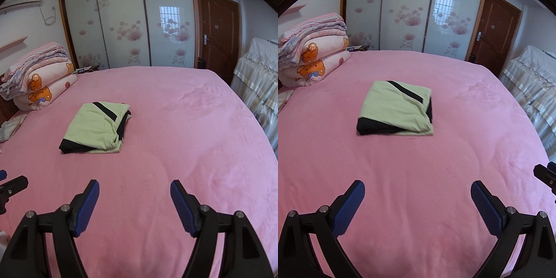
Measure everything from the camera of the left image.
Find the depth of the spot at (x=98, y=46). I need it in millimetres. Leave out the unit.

1625

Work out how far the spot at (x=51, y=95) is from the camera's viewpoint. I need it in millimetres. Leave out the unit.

888

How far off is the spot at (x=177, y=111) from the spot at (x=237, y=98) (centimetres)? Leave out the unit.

50.9

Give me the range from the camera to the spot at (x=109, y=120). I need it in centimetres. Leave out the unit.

52.1

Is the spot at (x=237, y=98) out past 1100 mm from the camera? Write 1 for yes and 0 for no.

0

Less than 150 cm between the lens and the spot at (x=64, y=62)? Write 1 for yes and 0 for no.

1

